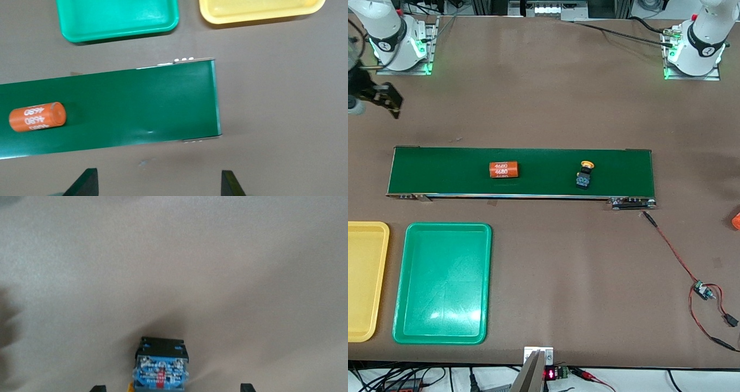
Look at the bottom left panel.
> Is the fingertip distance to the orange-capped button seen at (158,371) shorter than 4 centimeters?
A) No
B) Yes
B
